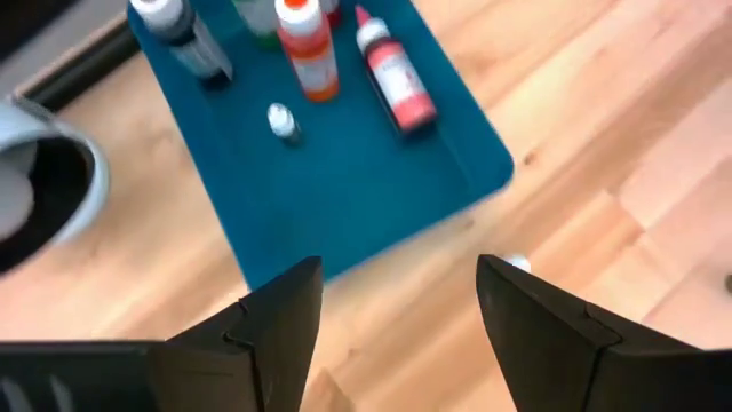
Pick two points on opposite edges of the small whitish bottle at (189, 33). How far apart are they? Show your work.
True size: about 2.9 cm
Edges: (170, 48), (202, 24)
Apparent size = sqrt((202 - 170)^2 + (48 - 24)^2) = 40 px
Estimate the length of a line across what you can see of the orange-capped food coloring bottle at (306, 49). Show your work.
True size: about 3.1 cm
Edges: (288, 53), (331, 44)
Apparent size = sqrt((331 - 288)^2 + (53 - 44)^2) = 44 px
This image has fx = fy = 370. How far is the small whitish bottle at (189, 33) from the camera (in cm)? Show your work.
Depth = focal length * true size / apparent size = 370 * 2.9 / 40 = 26.8 cm
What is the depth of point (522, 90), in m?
0.317
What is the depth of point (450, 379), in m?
0.278
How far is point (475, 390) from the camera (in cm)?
27.6
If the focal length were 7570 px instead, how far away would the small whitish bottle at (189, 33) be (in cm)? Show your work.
Depth = focal length * true size / apparent size = 7570 * 2.9 / 40 = 548.8 cm
